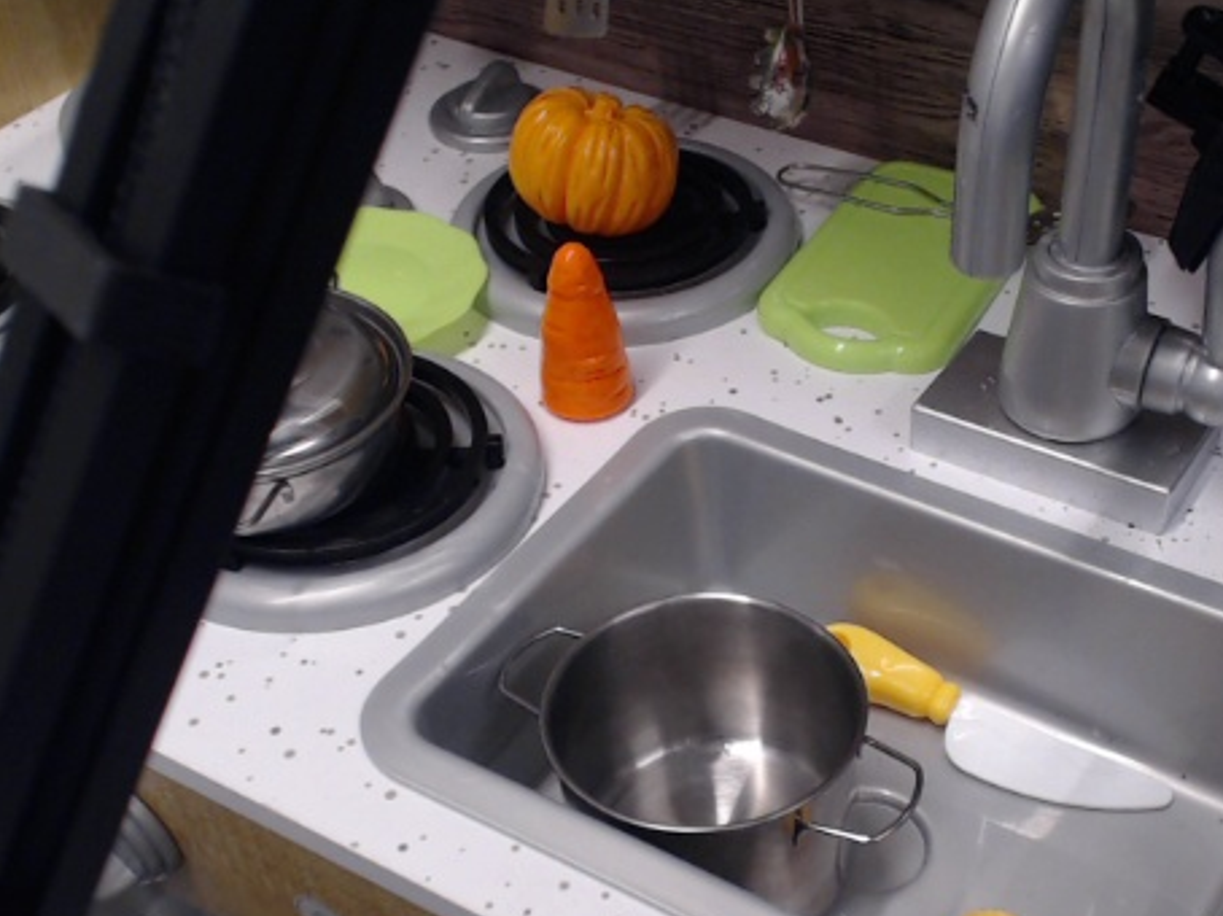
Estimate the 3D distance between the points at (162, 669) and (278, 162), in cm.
5.8
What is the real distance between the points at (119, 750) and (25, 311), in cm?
4.8
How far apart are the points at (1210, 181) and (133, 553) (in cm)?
36.0
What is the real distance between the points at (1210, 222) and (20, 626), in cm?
37.7
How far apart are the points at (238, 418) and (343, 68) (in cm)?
3.7
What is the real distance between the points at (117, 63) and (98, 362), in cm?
2.9
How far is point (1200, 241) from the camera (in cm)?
47.5
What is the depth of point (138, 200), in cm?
15.7
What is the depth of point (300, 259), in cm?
16.6
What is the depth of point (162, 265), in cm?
15.5
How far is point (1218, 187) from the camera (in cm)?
45.7
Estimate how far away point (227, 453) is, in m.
0.172
